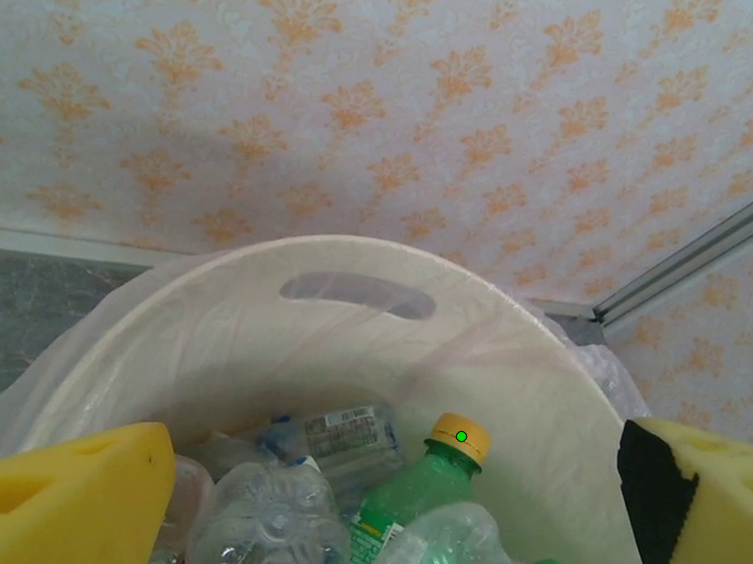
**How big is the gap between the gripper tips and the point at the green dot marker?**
7.0 inches

